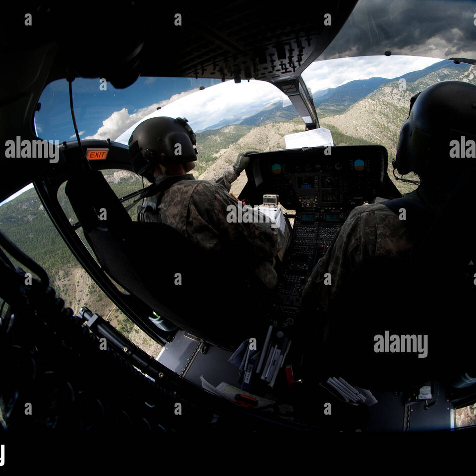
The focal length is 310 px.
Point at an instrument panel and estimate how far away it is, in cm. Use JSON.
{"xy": [319, 177], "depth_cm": 213.7}
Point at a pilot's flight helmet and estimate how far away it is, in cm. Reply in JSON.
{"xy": [445, 127], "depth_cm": 77.3}
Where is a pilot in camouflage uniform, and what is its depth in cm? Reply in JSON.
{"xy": [431, 190], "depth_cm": 85.0}
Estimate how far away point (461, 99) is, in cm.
76.7
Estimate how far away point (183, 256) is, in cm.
100.2
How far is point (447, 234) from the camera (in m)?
0.563
